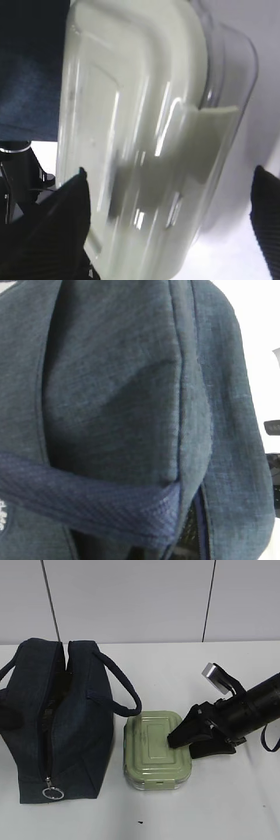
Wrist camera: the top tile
I need to center on the lunch box at (137,146). Shift left or right?
left
From what the wrist cam shows, up or down to be dead-on the lunch box at (137,146)?
up
